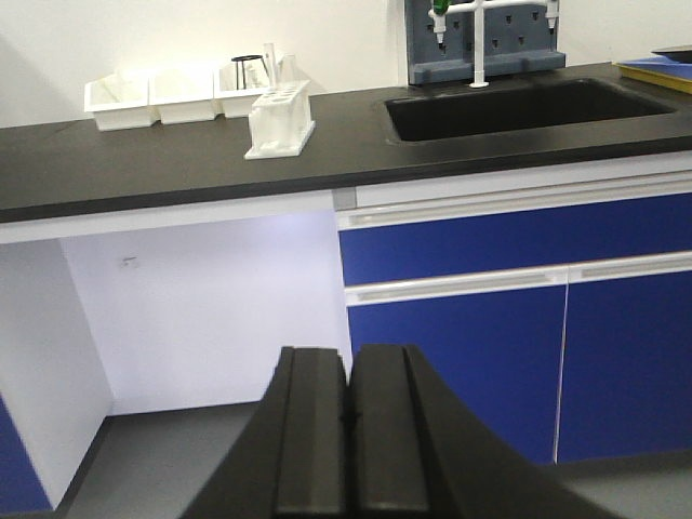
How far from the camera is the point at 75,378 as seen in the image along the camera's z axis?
1.263 metres

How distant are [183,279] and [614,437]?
3.232 feet

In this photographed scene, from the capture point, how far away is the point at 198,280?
128.4cm

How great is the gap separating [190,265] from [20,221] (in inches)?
17.66

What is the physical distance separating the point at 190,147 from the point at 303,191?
1.179 ft

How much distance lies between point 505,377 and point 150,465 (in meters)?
0.860

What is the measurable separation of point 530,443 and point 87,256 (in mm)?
1051

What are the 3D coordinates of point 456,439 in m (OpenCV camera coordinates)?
(0.017, 0.030, 0.081)

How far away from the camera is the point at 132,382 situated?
1.395 metres

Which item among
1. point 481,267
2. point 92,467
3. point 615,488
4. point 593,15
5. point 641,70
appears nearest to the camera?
point 481,267

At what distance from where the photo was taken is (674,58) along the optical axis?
1.199 m

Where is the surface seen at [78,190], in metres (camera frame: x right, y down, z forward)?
(-0.442, -0.084, 0.892)

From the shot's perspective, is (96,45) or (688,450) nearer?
(688,450)

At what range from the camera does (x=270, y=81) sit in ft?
4.598

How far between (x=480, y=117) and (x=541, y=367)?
2.079 ft

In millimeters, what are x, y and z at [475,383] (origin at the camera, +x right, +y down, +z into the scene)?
(241, 264, 1000)

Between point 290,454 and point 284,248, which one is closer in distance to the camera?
point 290,454

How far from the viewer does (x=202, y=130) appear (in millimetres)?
1218

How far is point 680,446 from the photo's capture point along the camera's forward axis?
106.6 centimetres

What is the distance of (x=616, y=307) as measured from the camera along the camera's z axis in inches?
37.24

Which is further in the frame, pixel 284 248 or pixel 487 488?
pixel 284 248

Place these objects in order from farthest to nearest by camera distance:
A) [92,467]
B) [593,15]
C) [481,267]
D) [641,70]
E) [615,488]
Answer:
[593,15] → [92,467] → [641,70] → [615,488] → [481,267]

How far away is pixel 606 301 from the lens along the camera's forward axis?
94.1 cm
